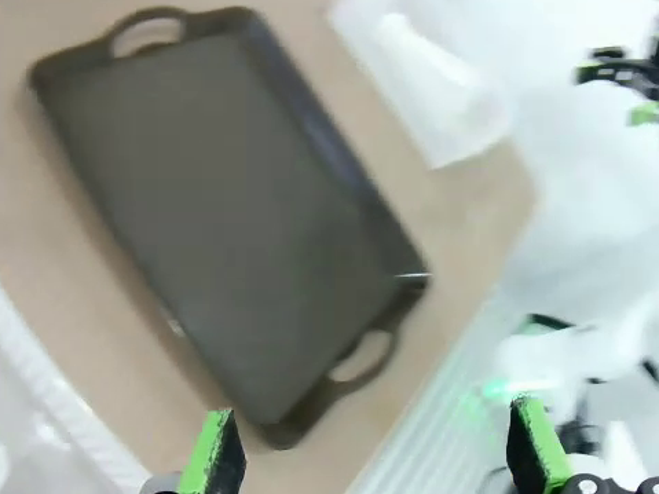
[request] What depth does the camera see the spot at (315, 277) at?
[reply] Estimated at 48.8 cm.
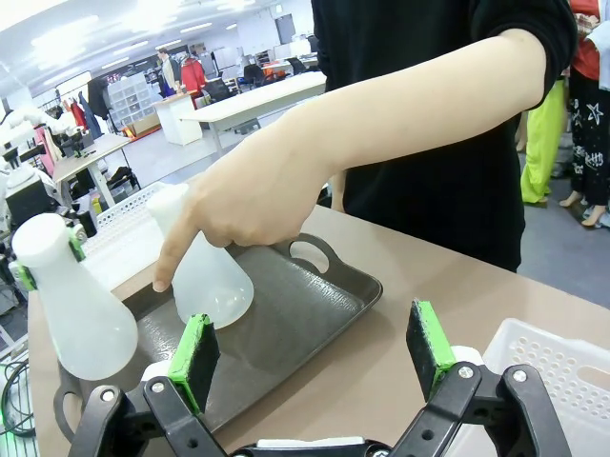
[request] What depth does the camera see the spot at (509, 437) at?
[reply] Estimated at 7.7 cm.
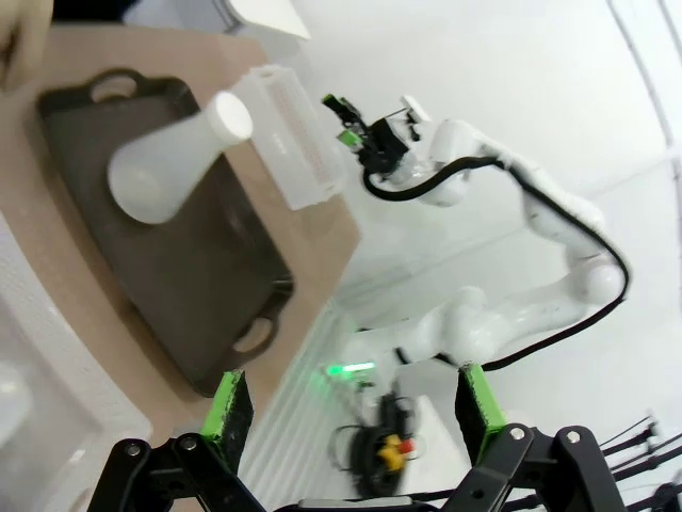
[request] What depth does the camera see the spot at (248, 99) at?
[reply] Estimated at 65.7 cm.
